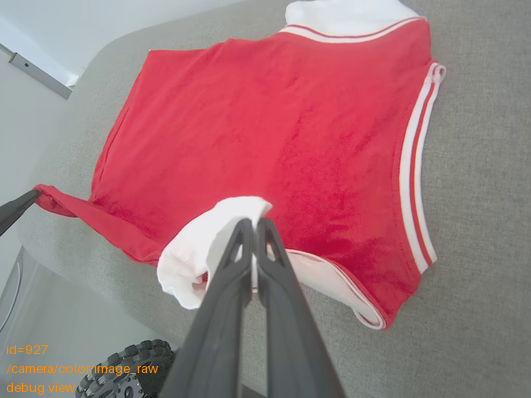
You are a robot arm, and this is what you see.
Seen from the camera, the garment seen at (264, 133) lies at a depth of 29 cm.
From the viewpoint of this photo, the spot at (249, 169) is 28 cm away.
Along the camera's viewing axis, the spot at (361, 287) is 19 cm out.
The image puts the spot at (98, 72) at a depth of 55 cm.
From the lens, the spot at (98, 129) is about 45 cm away.
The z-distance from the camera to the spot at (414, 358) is 18 cm.
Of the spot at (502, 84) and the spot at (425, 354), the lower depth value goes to the spot at (425, 354).
